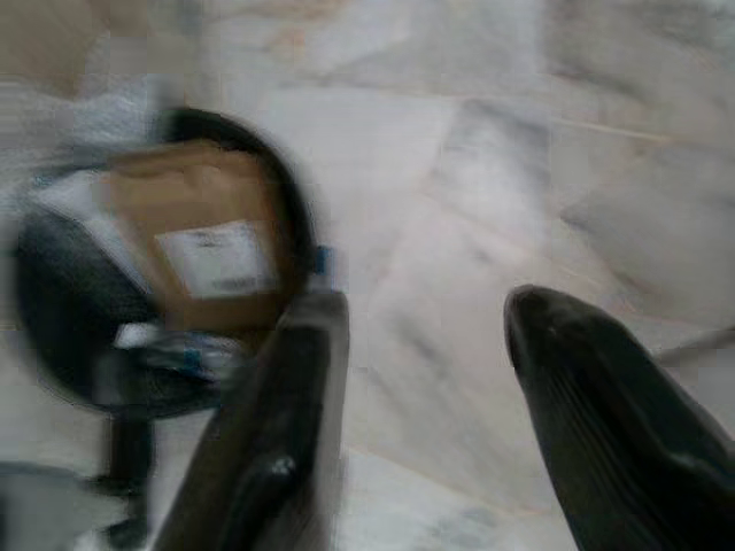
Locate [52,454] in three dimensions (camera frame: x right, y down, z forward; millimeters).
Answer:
(-423, 245, 615)

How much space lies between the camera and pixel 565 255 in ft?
2.243

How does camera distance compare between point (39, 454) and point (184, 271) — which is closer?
point (184, 271)

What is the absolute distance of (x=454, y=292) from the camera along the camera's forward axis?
0.669 meters

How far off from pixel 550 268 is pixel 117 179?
0.562 meters

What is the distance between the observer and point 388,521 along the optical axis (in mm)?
614

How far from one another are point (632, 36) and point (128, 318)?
916mm

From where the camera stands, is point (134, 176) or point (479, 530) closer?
point (134, 176)

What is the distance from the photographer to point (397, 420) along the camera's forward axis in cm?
63.7

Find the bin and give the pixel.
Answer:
(69, 333)

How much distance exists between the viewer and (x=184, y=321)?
21.45 inches

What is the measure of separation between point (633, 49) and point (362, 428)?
30.85 inches

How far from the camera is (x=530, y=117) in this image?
723mm

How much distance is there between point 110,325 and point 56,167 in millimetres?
176

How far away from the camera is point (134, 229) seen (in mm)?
449

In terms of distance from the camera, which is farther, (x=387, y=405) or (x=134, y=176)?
(x=387, y=405)

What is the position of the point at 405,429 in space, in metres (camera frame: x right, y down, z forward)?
(0.050, 0.218, 0.635)

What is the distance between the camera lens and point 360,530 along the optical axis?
612 mm
